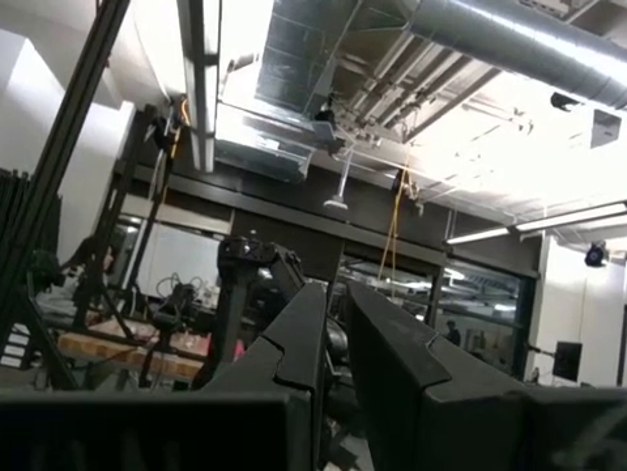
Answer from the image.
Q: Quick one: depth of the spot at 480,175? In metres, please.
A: around 3.94 m
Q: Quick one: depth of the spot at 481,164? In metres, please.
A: around 3.78 m
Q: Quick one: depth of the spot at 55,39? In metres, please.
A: around 3.31 m
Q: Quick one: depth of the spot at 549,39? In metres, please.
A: around 1.86 m
